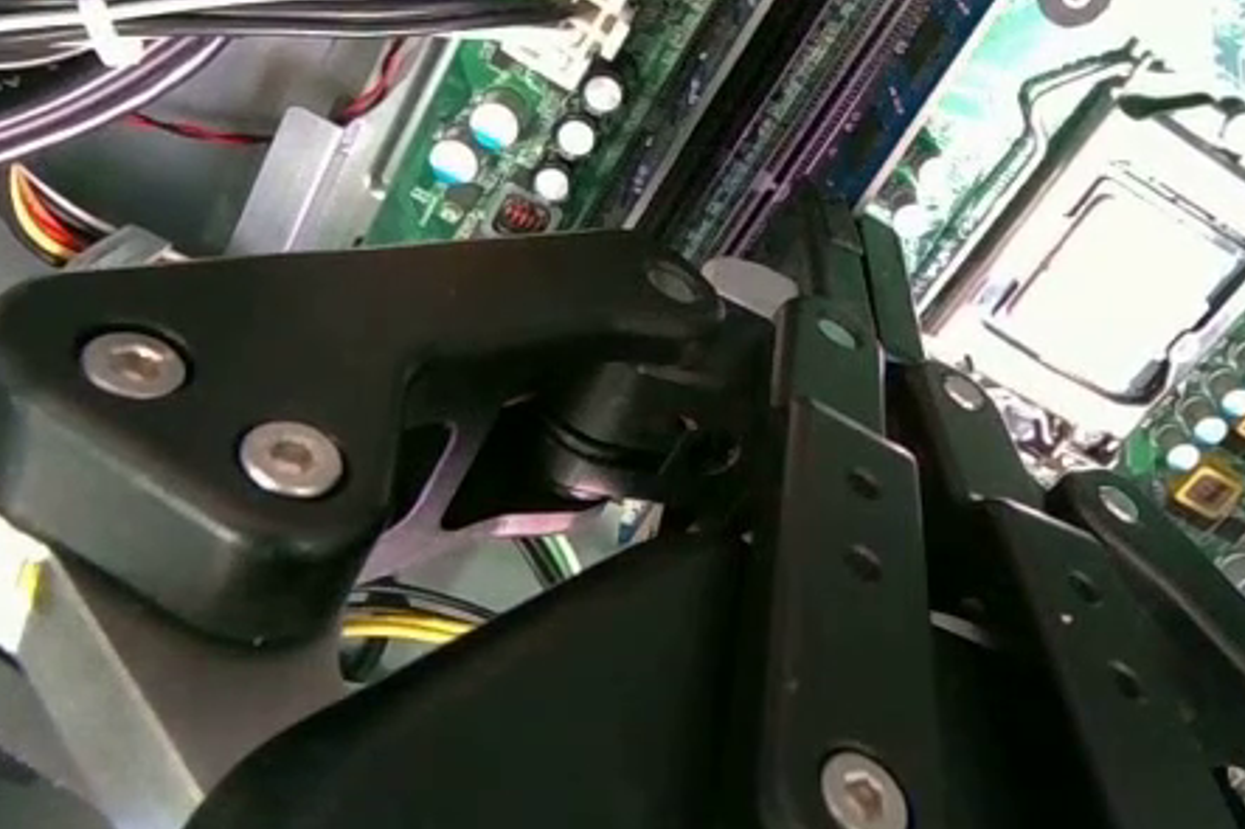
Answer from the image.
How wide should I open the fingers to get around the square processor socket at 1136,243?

0.055 m wide.

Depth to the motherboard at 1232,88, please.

0.184 m or so.

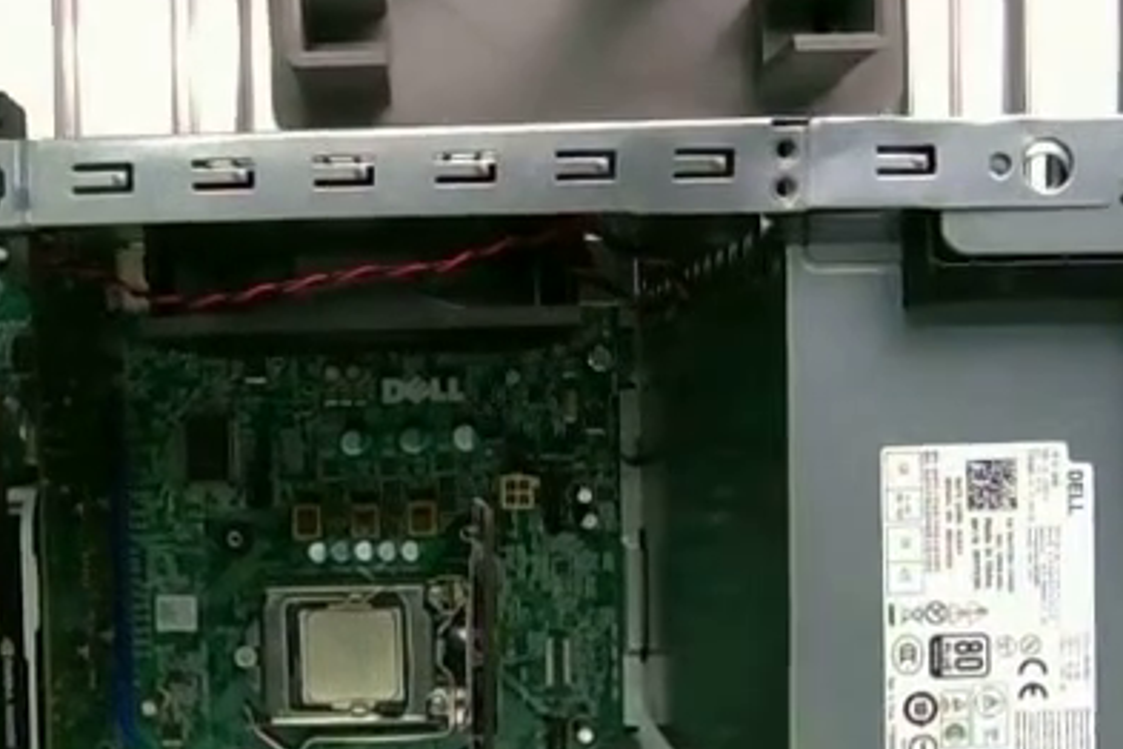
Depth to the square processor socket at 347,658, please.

0.362 m or so.

